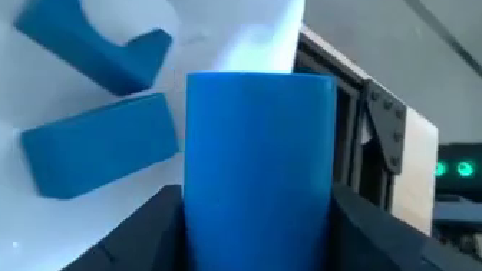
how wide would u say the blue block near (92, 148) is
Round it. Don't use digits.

Three centimetres.

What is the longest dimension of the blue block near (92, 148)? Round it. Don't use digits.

Seven centimetres.

